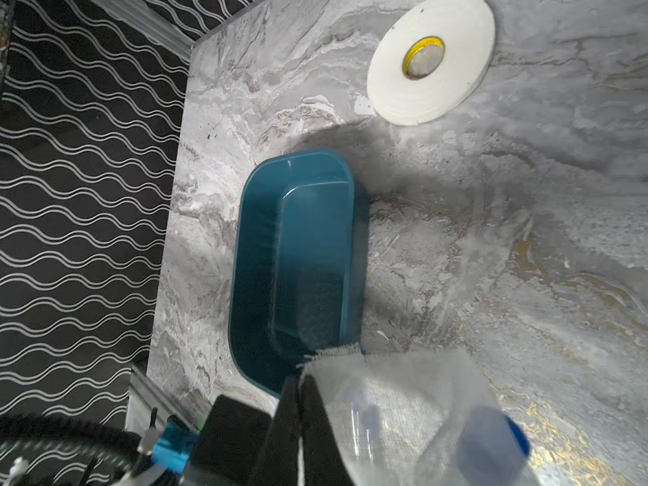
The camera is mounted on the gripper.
1. Need depth of the spot at (340, 205) from the camera.
33.3 centimeters.
2. Which is nearer to the camera, would you say: the spot at (129, 248) or the spot at (555, 390)?
The spot at (555, 390).
3. What distance is the spot at (195, 349) from the camera at?
48.1 centimeters.
4. please estimate depth for the spot at (390, 139)
30.9 centimeters.
